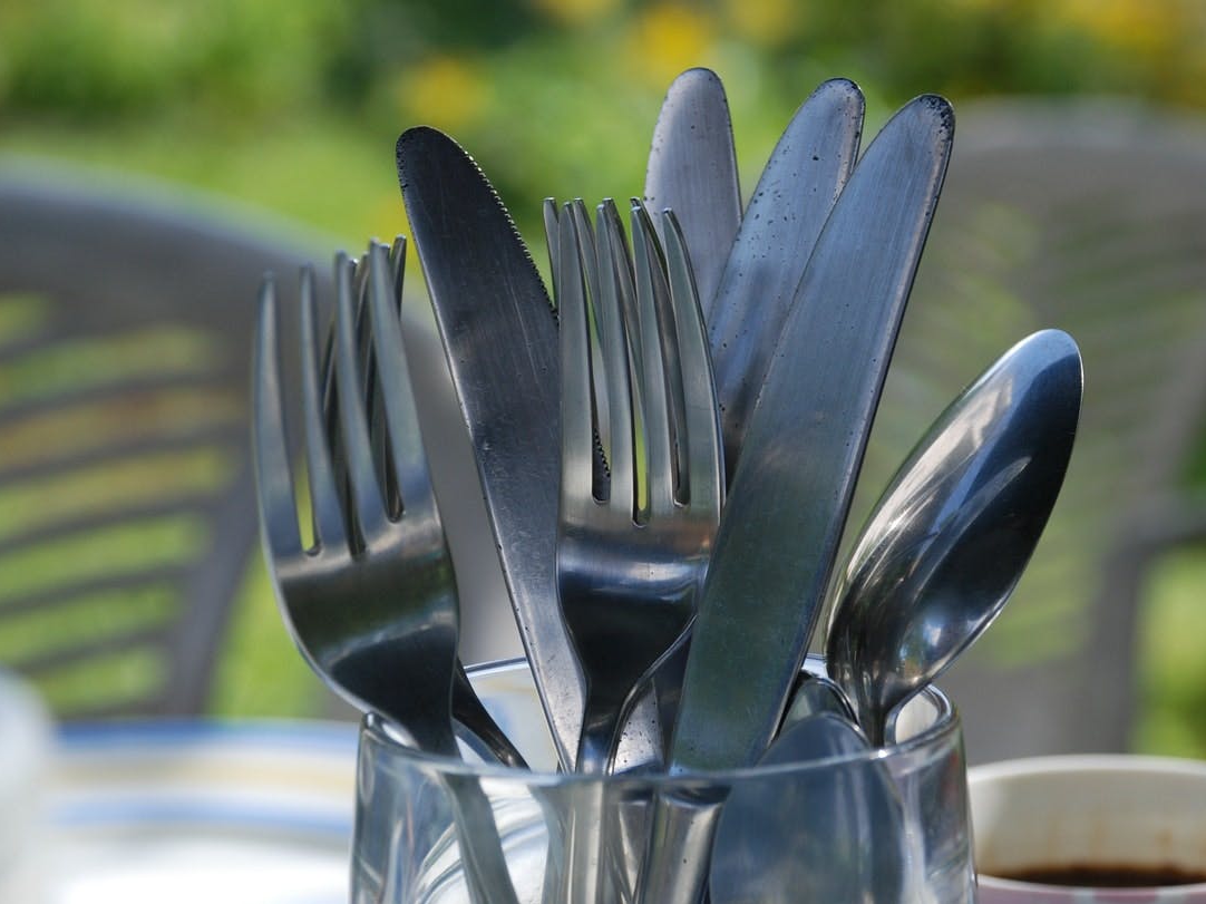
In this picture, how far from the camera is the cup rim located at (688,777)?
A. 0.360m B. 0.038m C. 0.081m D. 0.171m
A.
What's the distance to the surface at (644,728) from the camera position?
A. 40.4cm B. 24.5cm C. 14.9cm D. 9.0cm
A.
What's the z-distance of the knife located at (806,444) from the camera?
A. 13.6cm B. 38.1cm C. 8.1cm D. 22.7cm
B.
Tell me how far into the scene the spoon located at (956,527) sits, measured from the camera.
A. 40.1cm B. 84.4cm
A.
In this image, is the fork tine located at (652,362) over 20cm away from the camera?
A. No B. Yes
B.
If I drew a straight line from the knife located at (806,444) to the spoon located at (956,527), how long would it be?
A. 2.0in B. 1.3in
B.
